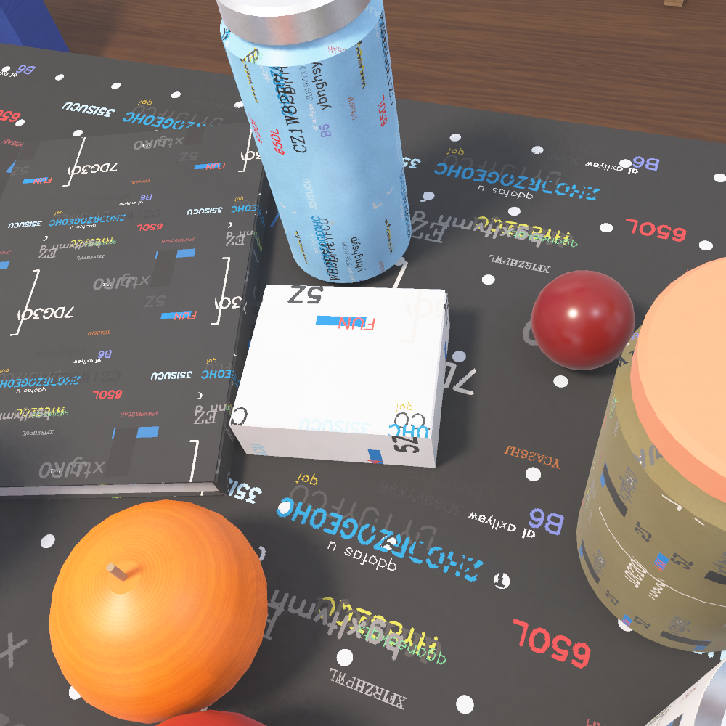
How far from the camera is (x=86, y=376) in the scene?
1.163 ft

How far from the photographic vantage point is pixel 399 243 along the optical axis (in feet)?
1.219

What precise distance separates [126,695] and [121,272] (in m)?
0.218

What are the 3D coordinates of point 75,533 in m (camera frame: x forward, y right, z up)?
(0.328, -0.125, -0.074)

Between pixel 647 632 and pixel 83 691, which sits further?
pixel 647 632

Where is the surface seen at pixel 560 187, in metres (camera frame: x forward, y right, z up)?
(0.398, 0.103, 0.092)

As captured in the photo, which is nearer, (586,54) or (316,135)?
(316,135)

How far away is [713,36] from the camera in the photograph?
155.8 centimetres

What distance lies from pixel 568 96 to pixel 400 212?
51.64 inches

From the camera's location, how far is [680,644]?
0.851 ft

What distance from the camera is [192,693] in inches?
9.54

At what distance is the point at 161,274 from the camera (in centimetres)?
38.3

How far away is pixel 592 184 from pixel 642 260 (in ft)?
0.185

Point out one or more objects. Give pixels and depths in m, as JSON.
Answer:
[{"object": "ball", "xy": [583, 319], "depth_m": 0.305}]

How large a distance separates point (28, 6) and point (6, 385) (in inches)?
59.49

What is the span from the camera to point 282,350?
1.082 ft

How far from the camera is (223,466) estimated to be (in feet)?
1.068

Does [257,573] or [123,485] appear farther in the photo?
[123,485]
